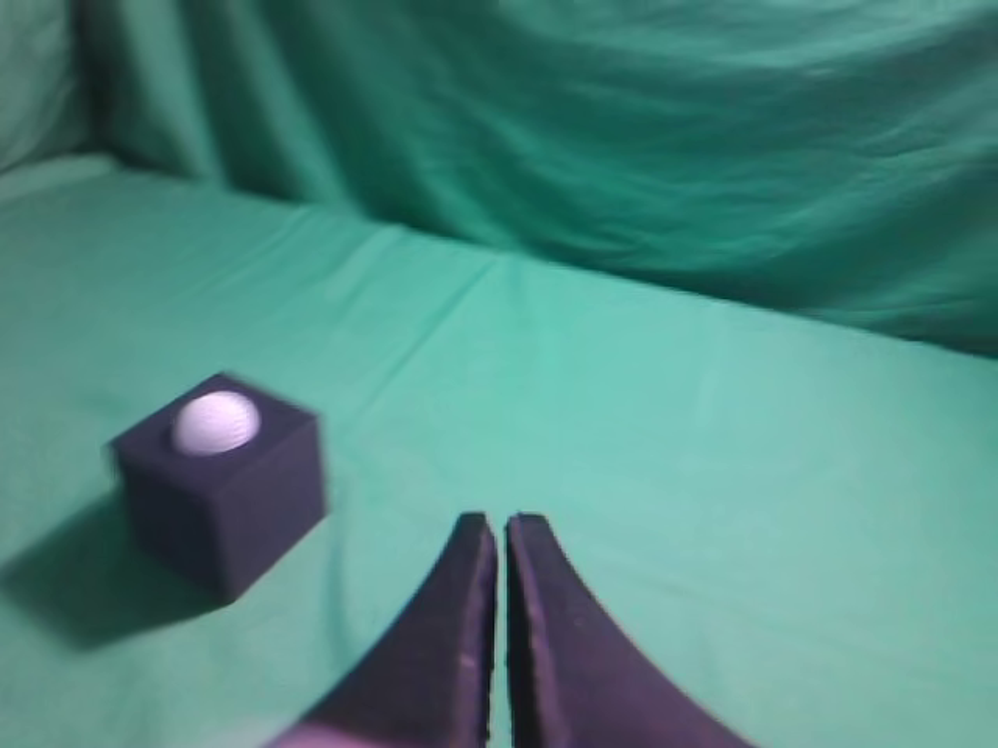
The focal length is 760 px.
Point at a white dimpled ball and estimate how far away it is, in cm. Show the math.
Pixel: (215, 421)
Endpoints: (174, 437), (256, 409)
Apparent size = sqrt((256 - 174)^2 + (437 - 409)^2) = 87 px
Actual size ≈ 4.6 cm
Distance from the camera = focal length * actual size / apparent size = 760 * 4.6 / 87 = 40.2 cm
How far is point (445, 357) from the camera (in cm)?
63.3
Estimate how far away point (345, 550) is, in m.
0.462
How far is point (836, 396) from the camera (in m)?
0.606
